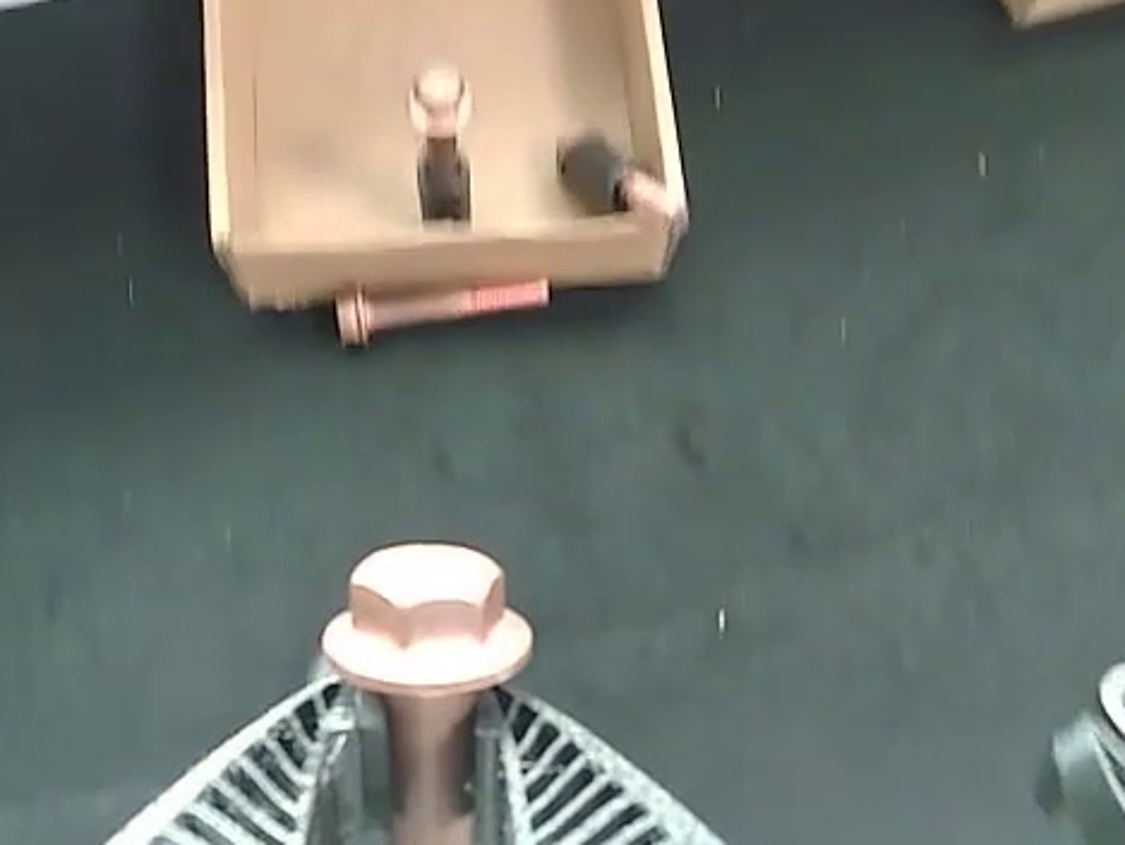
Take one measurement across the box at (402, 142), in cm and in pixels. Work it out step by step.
Physical span ≈ 18.3 cm
Endpoints: (209, 147), (675, 135)
Span in the image = √((675 − 209)² + (147 − 135)²) = 466 px
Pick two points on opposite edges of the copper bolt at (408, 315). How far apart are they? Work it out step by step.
Physical span ≈ 8.0 cm
Endpoints: (339, 319), (535, 308)
Span in the image = √((535 − 339)² + (319 − 308)²) = 196 px
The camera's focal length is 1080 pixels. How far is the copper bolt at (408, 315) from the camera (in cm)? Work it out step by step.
Depth = focal length × physical span / span in the image = 1080 × 8.0 / 196 = 44.1 cm
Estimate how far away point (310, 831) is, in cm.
10.4
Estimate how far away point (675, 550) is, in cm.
39.5
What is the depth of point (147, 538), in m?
0.41
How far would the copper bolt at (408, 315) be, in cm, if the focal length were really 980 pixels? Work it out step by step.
Depth = focal length × physical span / span in the image = 980 × 8.0 / 196 = 40.0 cm
